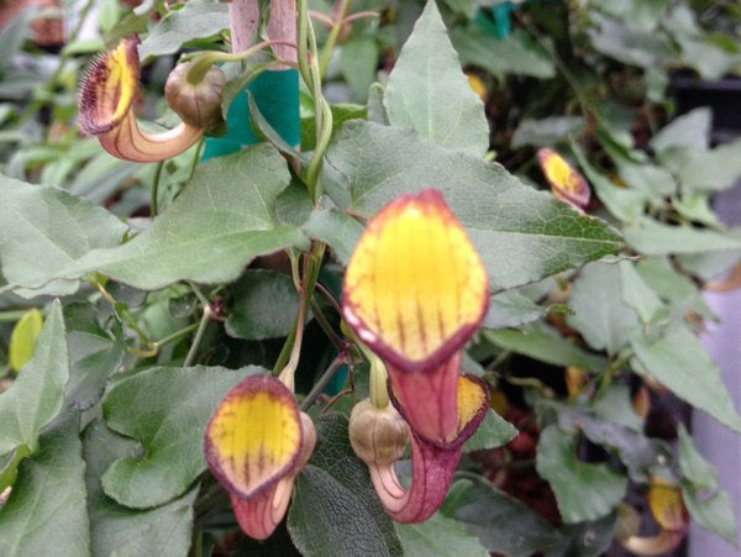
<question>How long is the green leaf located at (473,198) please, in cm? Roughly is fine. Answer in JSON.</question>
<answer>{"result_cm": 5}</answer>
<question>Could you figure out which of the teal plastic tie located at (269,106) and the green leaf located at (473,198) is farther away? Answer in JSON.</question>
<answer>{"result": "teal plastic tie"}</answer>
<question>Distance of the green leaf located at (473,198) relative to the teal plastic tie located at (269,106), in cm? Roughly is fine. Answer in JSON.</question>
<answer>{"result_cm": 6}</answer>
